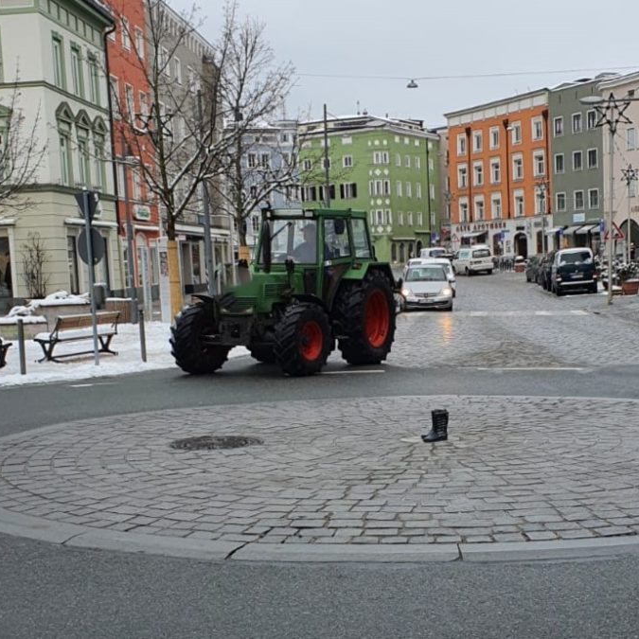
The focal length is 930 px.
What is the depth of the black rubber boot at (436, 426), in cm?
792.6
